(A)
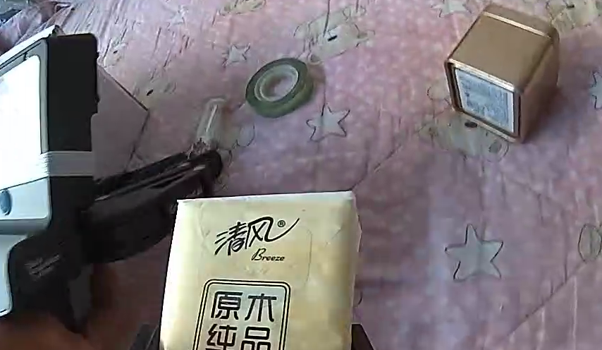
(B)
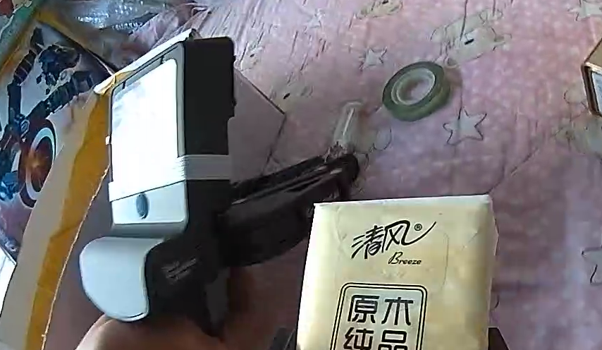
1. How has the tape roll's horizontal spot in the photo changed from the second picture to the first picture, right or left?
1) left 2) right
1
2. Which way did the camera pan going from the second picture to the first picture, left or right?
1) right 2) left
1
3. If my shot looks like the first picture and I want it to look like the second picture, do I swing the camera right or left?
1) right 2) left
2
